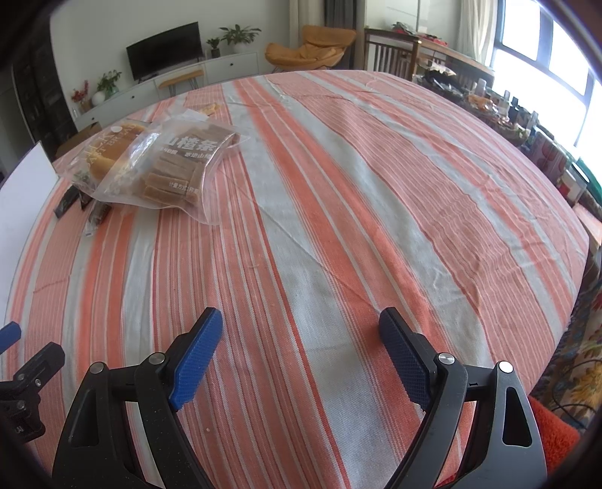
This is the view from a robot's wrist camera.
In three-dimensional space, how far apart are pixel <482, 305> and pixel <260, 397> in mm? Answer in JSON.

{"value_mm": 147}

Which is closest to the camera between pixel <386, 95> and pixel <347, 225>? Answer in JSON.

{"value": "pixel <347, 225>"}

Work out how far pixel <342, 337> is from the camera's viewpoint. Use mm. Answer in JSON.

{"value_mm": 113}

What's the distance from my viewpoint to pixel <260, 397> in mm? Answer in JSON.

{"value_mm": 96}

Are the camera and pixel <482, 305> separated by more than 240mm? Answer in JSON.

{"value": false}

